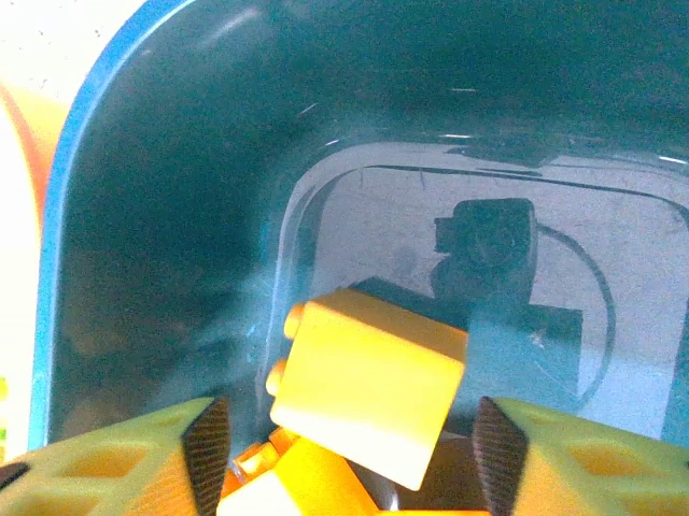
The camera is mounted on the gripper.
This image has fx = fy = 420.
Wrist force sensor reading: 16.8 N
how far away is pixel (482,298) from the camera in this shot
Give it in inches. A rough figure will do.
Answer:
5 inches
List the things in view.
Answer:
The photo shows a plastic bin, several toy bricks and two gripper fingers with dark tips.
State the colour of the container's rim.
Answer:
The container's rim is blue.
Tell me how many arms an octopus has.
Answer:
An octopus has eight arms.
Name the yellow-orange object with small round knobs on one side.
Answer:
A toy building brick
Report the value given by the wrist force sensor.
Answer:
16.8 N
